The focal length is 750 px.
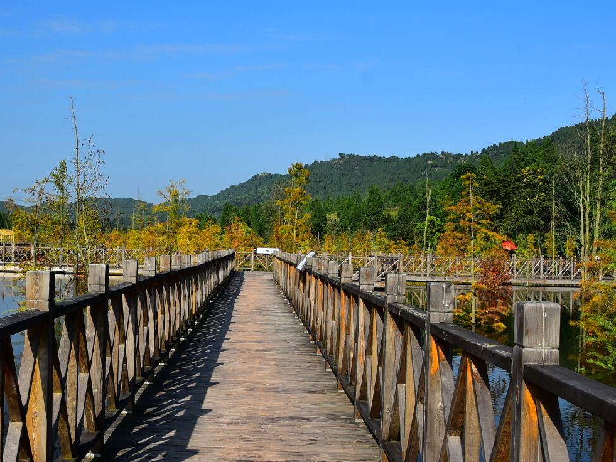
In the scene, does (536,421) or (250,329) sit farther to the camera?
(250,329)

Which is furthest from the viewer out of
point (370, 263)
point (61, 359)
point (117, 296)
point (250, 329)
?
point (250, 329)

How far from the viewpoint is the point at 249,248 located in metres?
52.2

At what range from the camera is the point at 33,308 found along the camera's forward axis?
3.20 meters

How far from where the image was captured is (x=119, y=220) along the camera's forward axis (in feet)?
82.3

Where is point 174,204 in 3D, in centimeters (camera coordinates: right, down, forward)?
(-635, -124, 3535)

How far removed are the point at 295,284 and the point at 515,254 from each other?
31127 millimetres

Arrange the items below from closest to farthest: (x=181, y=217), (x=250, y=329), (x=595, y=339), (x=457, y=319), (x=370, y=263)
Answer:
(x=370, y=263)
(x=250, y=329)
(x=595, y=339)
(x=457, y=319)
(x=181, y=217)

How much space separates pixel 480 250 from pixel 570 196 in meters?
19.0

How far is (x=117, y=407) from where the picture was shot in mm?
4957

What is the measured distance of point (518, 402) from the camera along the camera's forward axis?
7.44 feet

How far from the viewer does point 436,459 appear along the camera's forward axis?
338 centimetres

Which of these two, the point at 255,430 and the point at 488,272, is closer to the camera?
the point at 255,430

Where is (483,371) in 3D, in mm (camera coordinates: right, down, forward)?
(622, 507, 2802)

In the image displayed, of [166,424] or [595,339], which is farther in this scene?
[595,339]

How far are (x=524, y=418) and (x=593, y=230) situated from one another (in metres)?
26.2

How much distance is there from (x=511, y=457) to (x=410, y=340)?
165 cm

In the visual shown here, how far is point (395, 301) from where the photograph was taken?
13.9ft

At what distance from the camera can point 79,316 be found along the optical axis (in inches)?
158

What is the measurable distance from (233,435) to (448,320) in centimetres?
225

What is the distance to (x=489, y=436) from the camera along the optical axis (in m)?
2.66

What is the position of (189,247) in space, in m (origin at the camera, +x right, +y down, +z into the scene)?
(-5.59, 0.78, 35.16)

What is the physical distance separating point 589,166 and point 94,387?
2381 cm
